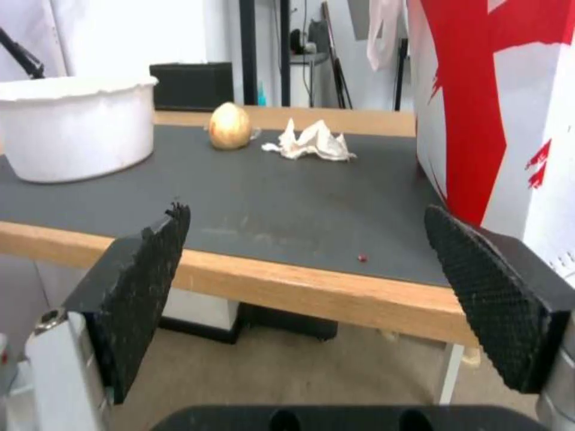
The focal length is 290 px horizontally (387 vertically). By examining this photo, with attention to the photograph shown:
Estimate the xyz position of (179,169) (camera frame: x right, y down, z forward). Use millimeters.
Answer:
(-166, -50, 445)

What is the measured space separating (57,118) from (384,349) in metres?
1.197

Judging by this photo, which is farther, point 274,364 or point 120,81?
point 274,364

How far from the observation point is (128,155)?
440 millimetres

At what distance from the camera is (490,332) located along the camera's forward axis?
9.0 centimetres

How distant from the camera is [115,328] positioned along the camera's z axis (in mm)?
76

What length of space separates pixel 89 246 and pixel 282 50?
1.401 meters

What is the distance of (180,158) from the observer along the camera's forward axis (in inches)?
18.83

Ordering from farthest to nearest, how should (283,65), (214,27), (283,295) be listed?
(283,65) → (214,27) → (283,295)

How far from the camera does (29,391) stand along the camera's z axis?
2.54 inches

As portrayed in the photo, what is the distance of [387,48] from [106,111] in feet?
1.202

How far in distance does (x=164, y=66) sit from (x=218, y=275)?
714 mm

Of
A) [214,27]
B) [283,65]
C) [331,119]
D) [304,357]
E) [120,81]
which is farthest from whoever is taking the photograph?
[283,65]

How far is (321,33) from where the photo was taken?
95.16 inches

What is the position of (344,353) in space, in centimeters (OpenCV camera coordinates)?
(22.7, 42.8, 117.6)

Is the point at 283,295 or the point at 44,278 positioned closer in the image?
the point at 283,295

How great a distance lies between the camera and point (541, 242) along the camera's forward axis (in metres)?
0.198

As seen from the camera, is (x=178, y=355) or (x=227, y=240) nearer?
(x=227, y=240)

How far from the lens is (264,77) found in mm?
1377

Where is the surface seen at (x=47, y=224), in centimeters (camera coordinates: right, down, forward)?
(-27.2, 1.0, 32.6)

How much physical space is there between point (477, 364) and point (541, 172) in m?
1.201

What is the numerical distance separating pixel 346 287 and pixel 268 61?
1324 millimetres

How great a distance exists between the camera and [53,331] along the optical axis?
0.222ft
